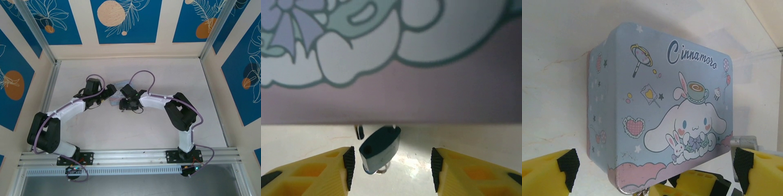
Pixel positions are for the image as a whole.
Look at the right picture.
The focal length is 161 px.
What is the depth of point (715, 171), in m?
0.33
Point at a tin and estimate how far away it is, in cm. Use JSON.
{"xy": [656, 102], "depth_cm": 13.2}
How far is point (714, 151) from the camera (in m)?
0.18
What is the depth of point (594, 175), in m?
0.17
